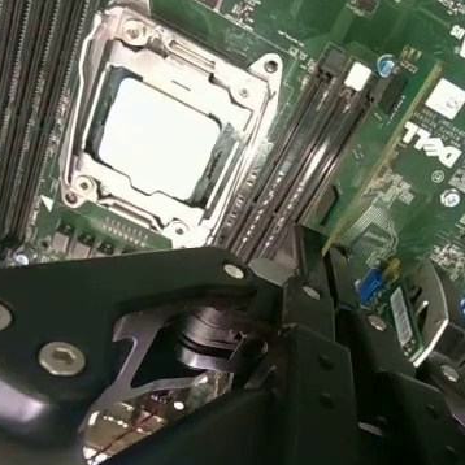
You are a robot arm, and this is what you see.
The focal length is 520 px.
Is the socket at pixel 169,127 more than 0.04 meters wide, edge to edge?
yes
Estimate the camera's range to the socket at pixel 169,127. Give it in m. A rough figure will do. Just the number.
0.21
